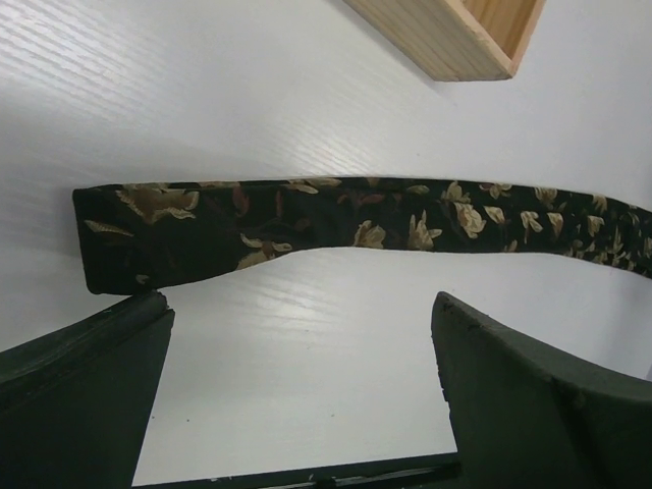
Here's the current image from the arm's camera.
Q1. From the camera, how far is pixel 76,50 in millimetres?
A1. 149 mm

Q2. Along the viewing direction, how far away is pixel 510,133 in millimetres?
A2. 313 mm

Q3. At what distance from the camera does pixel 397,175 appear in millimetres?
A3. 256 mm

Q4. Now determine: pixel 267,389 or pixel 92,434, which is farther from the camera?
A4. pixel 267,389

